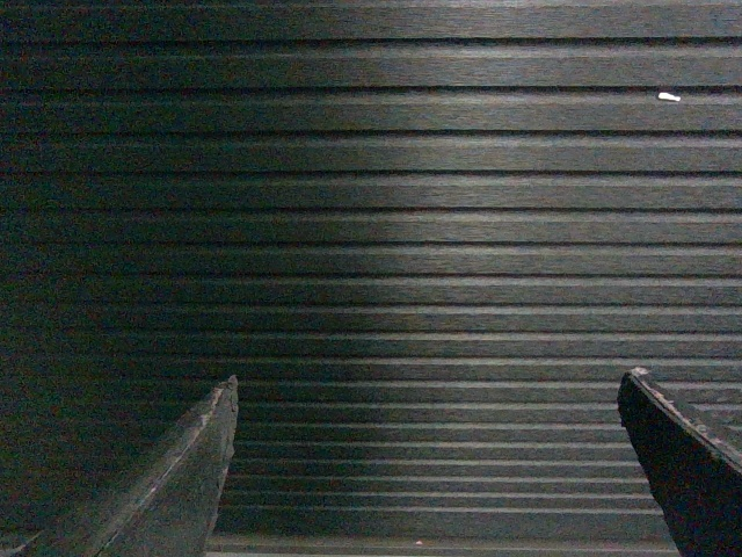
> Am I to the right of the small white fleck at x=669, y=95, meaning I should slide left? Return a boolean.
False
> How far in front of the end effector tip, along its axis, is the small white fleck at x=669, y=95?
7.5 in
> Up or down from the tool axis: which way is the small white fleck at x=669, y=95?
Up
